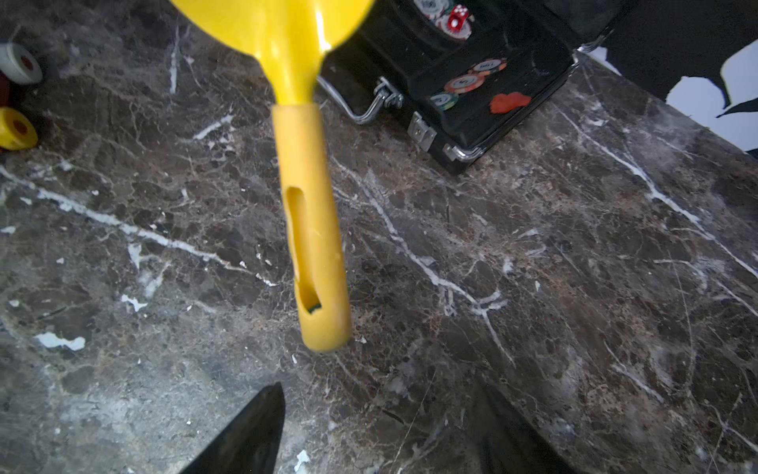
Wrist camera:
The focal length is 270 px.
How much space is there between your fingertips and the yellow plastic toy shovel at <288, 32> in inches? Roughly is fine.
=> 5
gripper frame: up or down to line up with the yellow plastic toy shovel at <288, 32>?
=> up
